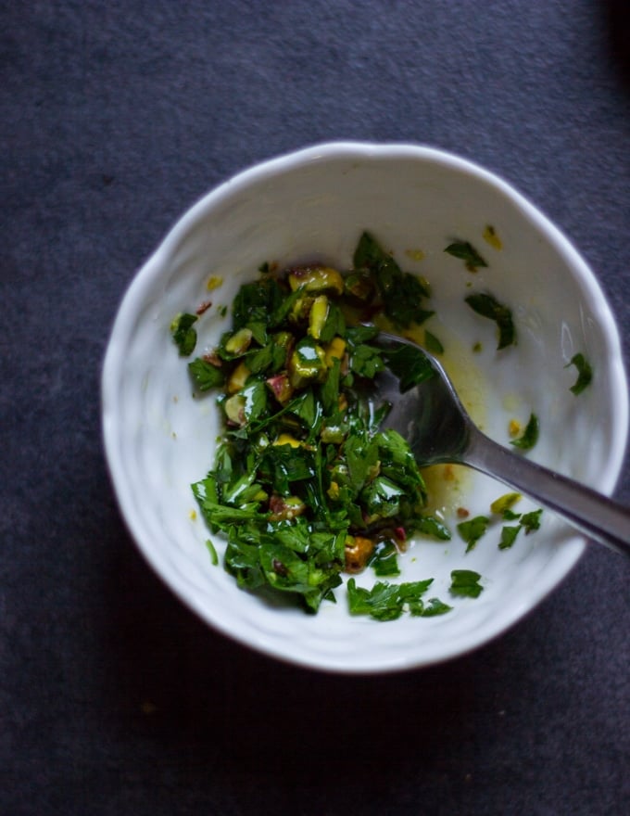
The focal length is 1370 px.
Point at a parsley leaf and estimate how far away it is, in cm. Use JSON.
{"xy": [393, 600], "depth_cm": 28.7}
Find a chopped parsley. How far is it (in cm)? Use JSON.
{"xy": [315, 433], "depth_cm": 29.2}
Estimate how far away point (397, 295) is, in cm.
30.5
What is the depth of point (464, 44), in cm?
32.9
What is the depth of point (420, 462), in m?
0.294
